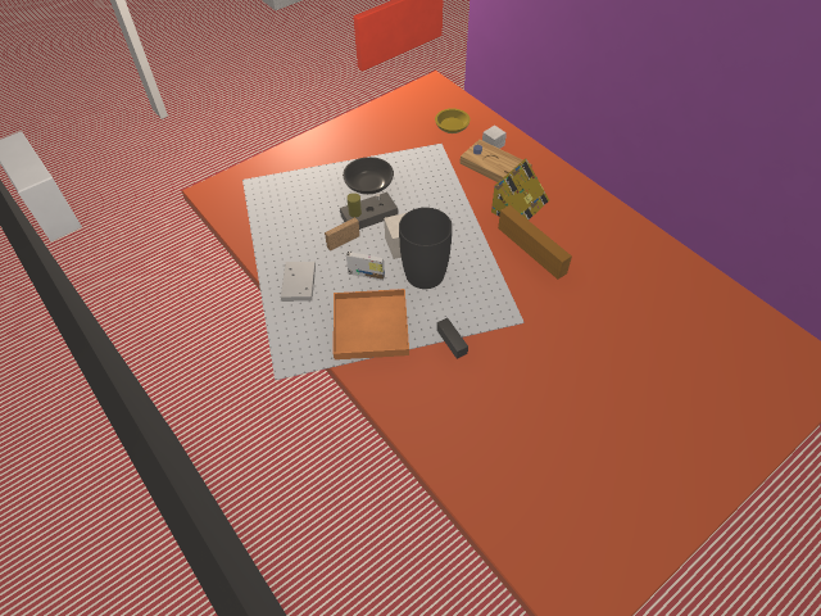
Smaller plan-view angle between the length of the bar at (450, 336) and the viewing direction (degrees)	28
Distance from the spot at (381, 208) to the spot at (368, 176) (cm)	11
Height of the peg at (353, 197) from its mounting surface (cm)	4
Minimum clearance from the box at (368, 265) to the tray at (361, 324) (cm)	3
